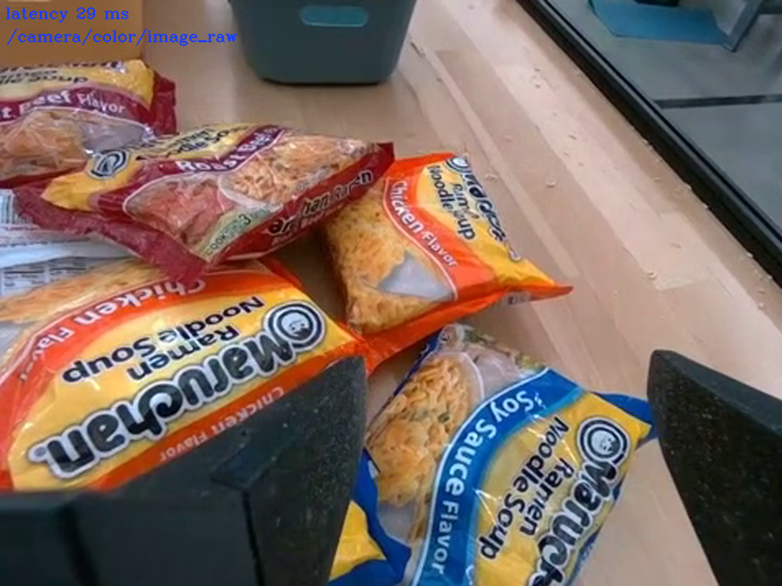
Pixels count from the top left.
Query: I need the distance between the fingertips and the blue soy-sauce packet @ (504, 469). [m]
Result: Measured at the fingertips, my distance to the blue soy-sauce packet @ (504, 469) is 0.104 m.
